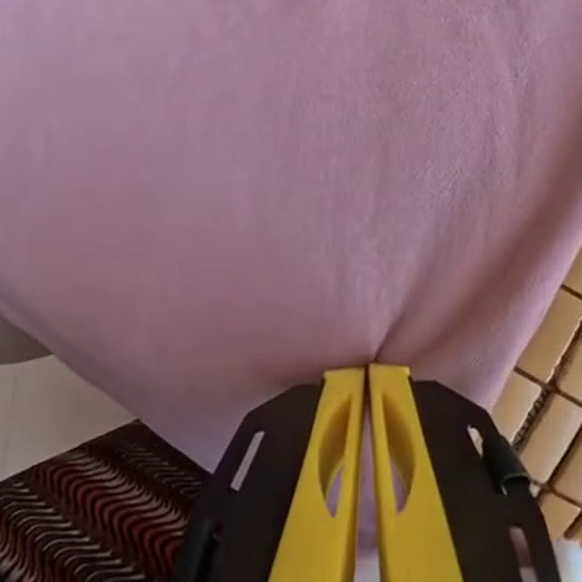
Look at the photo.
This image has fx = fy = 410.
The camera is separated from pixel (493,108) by 154 mm.
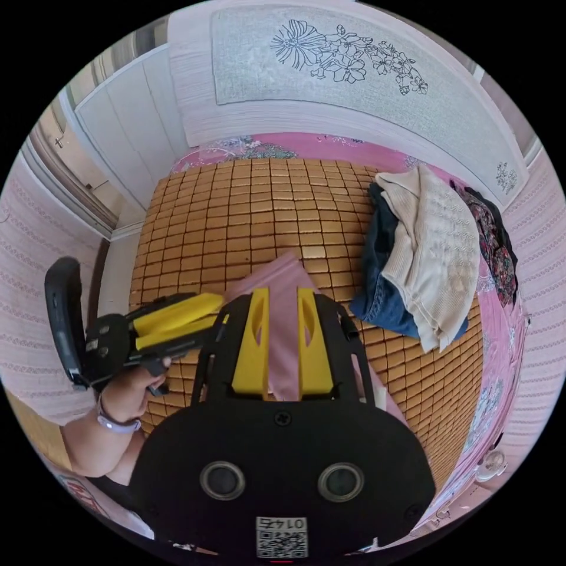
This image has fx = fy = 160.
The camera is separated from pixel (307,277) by 243 mm.
